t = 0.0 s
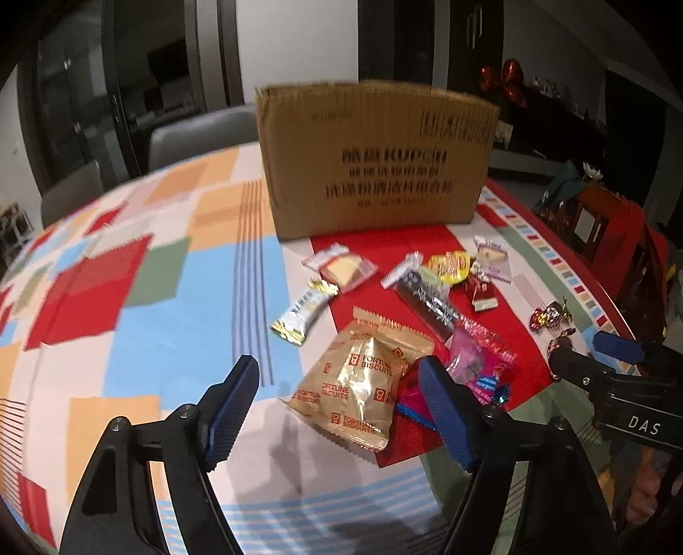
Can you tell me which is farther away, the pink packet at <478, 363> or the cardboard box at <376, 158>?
cardboard box
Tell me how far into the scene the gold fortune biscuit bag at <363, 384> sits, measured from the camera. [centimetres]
13.1
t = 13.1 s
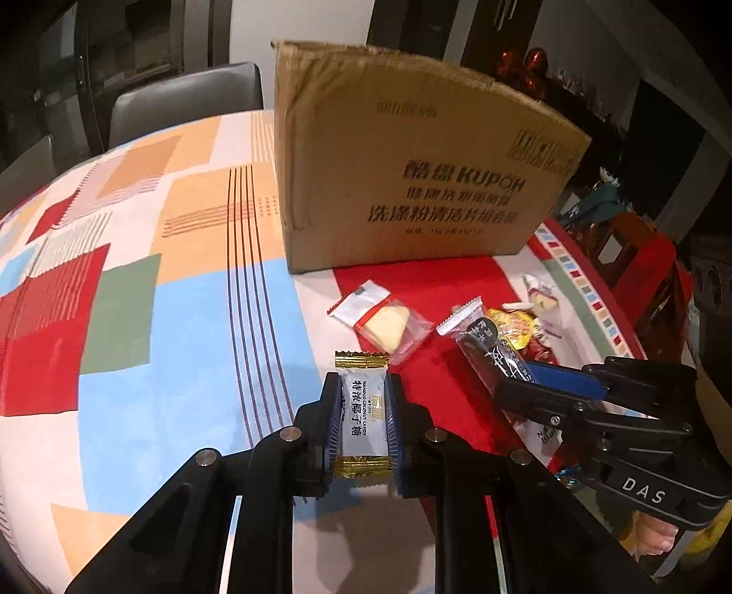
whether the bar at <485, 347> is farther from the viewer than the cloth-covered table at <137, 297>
nope
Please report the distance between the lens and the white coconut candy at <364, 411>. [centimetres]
11.7
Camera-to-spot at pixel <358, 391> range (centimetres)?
12.1
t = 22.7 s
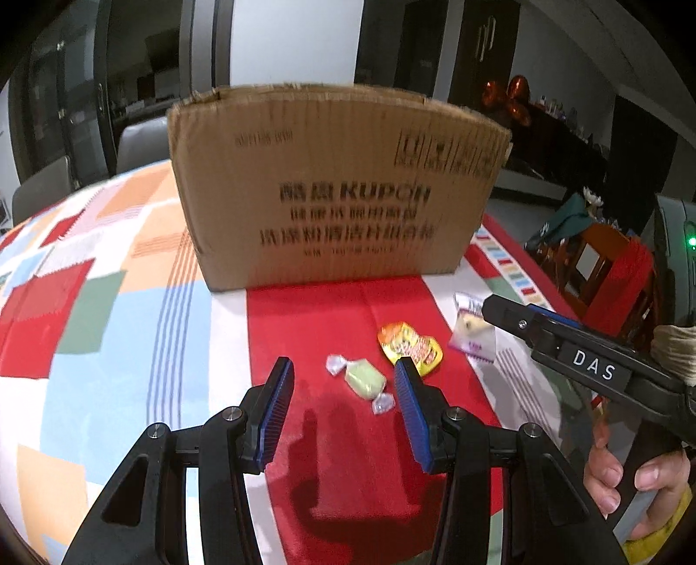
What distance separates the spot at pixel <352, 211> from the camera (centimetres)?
17.5
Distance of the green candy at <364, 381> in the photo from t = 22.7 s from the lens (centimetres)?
15.8
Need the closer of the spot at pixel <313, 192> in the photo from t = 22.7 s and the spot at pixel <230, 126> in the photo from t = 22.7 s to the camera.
spot at pixel <230, 126> in the photo from t = 22.7 s
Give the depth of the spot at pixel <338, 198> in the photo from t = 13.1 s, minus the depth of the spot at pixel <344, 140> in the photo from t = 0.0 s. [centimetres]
-4.0
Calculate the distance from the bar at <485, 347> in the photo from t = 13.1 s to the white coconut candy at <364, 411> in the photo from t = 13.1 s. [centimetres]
7.4
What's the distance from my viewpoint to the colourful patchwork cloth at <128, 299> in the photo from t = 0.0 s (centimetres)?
21.7
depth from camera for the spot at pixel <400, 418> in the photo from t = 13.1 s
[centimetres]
8.8
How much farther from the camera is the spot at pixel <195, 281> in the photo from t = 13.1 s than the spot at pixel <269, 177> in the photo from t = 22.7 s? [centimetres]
4.3
